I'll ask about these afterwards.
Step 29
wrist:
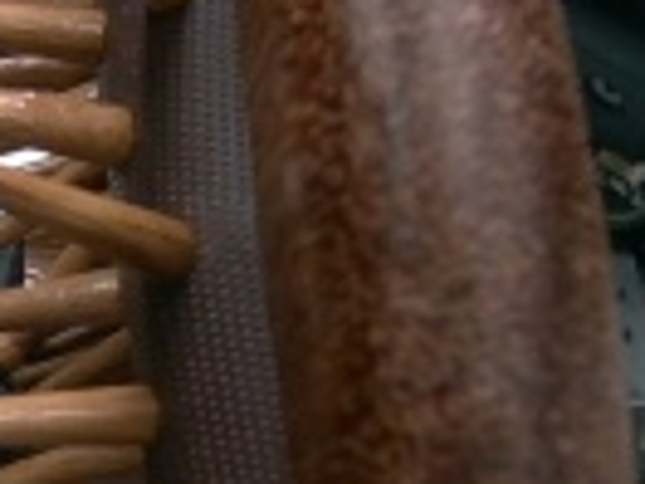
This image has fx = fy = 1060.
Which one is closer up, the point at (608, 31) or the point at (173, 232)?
The point at (173, 232), it seems.
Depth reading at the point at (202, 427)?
Its depth is about 3.0 inches.
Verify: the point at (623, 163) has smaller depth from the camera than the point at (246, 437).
no
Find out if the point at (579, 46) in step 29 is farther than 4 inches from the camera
yes
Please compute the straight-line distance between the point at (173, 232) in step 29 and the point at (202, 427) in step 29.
Looks like 0.6 inches.
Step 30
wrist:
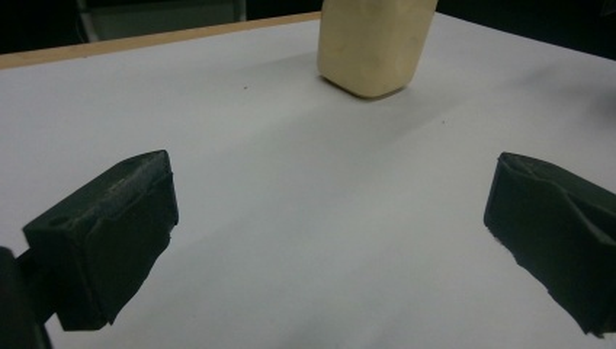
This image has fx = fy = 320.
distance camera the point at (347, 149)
9.5 inches or so.
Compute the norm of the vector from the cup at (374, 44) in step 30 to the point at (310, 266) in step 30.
7.8 inches
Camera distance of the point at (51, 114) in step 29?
Somewhere near 3.3 inches.
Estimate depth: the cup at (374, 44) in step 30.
It's roughly 10.5 inches from the lens.
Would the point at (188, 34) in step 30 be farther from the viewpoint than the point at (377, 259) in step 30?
yes
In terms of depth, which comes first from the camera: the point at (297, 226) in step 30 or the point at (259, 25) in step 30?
The point at (297, 226) in step 30 is closer.
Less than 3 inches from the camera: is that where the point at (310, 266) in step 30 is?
no
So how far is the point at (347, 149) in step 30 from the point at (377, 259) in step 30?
Close to 3.9 inches.
